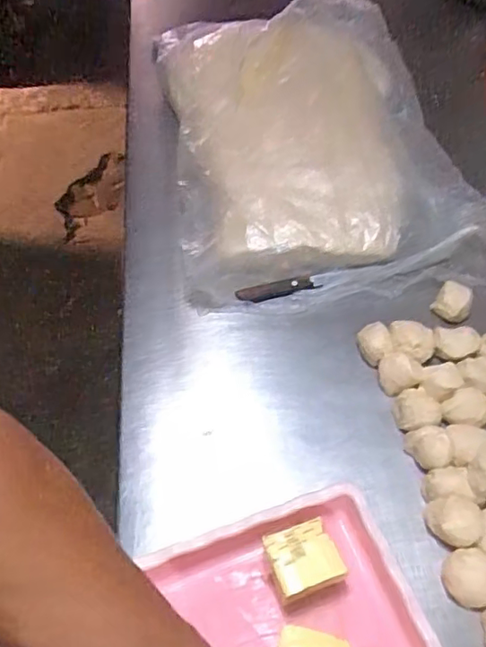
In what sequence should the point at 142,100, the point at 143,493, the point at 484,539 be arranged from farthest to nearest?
the point at 142,100 → the point at 143,493 → the point at 484,539

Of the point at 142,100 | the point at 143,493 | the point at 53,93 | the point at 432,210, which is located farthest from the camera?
the point at 53,93

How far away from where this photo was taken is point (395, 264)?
691 mm

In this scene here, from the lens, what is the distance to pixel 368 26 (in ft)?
3.097

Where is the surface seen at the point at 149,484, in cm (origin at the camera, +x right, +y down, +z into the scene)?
(-9.5, 16.4, 58.3)

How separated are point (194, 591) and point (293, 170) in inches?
19.96

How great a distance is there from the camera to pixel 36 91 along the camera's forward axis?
7.195ft

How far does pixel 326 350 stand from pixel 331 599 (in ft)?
0.869

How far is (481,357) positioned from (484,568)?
22.2 cm

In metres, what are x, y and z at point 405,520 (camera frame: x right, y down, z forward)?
(0.157, 0.189, 0.543)

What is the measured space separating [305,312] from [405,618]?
34.3cm

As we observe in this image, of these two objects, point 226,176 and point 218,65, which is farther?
point 218,65

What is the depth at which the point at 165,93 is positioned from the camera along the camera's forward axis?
3.067ft

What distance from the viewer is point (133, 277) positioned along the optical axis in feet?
2.245

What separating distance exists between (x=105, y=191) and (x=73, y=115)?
1.531ft

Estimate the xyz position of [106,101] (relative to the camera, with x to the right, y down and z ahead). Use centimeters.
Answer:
(-50.5, -82.0, 213.8)

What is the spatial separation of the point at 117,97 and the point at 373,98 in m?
1.520

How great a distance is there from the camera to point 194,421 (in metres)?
0.606

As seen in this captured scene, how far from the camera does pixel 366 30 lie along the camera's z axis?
0.937 meters

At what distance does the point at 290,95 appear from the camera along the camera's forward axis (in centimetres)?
83.1

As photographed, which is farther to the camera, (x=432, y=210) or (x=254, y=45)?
(x=254, y=45)

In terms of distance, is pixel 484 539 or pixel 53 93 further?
pixel 53 93

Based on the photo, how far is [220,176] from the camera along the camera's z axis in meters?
0.720
